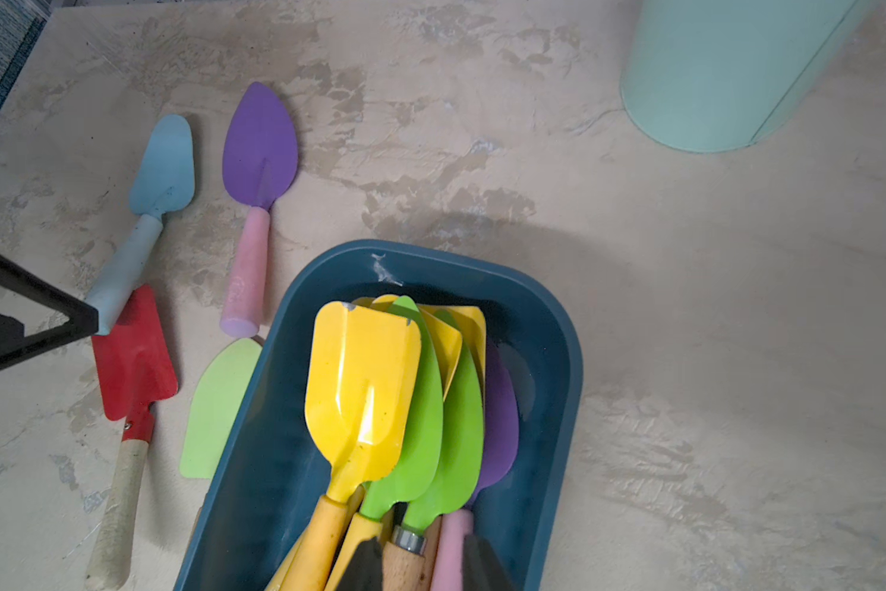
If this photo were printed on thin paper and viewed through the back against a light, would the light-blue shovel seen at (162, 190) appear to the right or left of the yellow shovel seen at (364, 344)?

right

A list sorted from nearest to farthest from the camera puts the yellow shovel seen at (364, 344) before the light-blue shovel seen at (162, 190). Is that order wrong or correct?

correct

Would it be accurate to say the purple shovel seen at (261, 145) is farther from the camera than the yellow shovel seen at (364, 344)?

yes

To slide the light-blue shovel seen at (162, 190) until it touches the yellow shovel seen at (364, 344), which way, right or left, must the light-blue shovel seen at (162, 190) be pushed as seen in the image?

right

